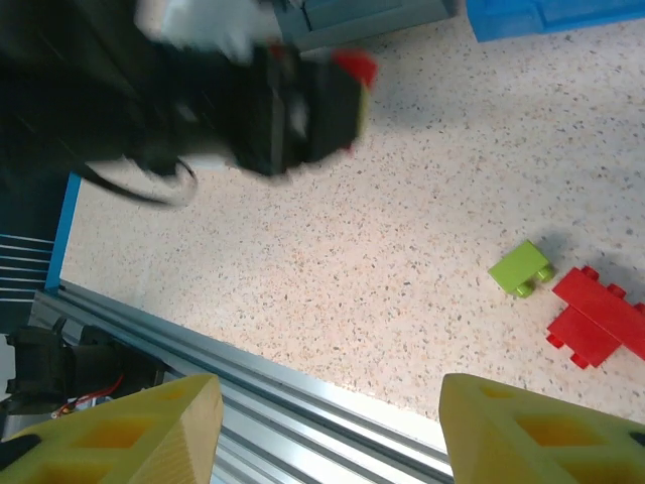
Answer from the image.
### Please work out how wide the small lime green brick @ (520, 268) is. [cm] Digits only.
3.2

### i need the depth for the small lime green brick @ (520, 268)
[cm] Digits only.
24.3

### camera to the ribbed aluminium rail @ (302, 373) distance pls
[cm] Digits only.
35.9

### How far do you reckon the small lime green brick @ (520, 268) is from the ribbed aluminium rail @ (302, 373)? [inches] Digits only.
8.2

